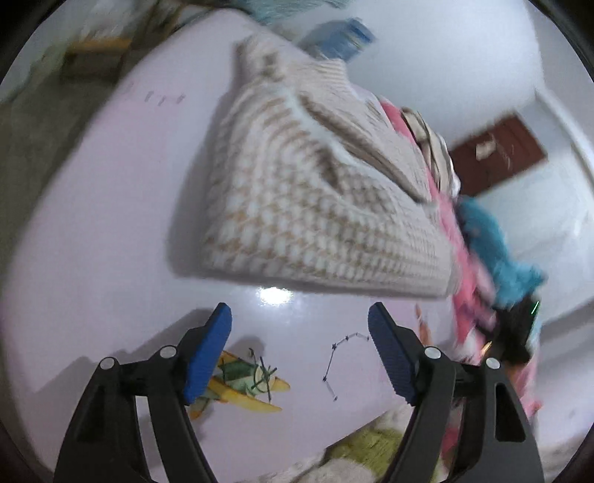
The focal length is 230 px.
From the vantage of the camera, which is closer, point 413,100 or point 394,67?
point 394,67

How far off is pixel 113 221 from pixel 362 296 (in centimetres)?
21.3

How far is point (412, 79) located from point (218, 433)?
2.414 m

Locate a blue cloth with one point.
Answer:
(494, 245)

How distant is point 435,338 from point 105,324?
40.9 centimetres

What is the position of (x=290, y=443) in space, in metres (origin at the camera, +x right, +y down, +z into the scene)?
(-0.004, 0.134, 0.119)

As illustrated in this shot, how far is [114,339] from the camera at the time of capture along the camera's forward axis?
8.2 cm

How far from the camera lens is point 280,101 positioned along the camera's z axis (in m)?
0.176

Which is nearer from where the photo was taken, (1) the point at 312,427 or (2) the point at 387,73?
(1) the point at 312,427

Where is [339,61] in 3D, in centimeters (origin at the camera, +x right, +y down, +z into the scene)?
(9.7, -41.9, 37.3)

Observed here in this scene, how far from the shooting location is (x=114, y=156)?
0.101 meters

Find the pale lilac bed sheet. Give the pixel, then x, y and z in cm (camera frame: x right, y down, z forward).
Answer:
(111, 193), at (-10.6, -3.3, 9.7)

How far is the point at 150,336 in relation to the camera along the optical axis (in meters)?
0.095

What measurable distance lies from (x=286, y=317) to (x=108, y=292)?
11.3 centimetres

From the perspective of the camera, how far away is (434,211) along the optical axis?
1.352ft

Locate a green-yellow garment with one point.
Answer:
[368,442]

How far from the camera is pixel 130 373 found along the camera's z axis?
0.190 ft

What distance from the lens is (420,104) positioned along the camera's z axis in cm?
173.9

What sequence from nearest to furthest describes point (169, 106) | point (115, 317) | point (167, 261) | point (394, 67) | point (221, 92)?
point (115, 317)
point (167, 261)
point (169, 106)
point (221, 92)
point (394, 67)

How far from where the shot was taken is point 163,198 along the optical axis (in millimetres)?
119
